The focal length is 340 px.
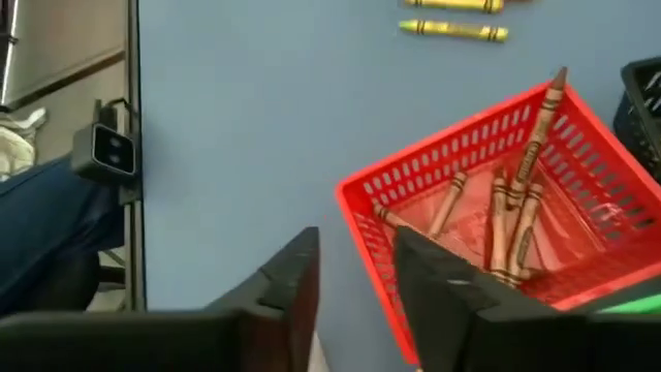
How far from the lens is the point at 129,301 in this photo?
296 mm

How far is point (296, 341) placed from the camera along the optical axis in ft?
0.209

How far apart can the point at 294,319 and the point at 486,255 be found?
20.2 centimetres

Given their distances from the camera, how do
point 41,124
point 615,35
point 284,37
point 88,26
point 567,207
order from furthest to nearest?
1. point 88,26
2. point 41,124
3. point 284,37
4. point 615,35
5. point 567,207

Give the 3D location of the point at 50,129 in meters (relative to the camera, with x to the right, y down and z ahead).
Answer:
(-1.423, -0.287, 1.711)

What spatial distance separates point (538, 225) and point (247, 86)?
284 mm

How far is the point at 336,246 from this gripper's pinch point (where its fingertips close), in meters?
0.157

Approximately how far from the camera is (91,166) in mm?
295

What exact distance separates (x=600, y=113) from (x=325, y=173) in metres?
0.207

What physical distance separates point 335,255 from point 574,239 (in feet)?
0.530

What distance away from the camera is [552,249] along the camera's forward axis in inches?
8.59

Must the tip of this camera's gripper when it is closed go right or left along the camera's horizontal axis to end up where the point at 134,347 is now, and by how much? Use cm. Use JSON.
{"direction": "left", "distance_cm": 3.1}

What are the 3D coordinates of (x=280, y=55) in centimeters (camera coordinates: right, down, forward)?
(-4.9, -13.3, 34.4)

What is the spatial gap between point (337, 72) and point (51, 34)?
2.512 meters

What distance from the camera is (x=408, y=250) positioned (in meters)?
0.095

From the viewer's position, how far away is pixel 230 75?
1.166 feet

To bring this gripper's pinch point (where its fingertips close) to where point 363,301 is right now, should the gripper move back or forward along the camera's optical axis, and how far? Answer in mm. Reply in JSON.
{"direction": "forward", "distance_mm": 136}

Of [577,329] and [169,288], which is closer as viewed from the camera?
[577,329]

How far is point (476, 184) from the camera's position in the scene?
0.245 m

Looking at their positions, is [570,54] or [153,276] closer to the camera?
[570,54]

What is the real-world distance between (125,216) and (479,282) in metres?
0.350

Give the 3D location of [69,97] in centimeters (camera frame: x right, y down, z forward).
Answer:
(-135.6, -46.2, 175.4)

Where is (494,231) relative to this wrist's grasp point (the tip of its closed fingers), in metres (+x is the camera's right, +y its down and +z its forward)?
(0.098, 0.012, 0.110)

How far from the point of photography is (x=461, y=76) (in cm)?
27.9

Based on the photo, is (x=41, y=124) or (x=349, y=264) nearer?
(x=349, y=264)

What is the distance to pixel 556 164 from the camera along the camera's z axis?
0.224m

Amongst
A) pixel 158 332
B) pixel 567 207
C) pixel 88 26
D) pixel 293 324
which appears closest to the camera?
pixel 158 332
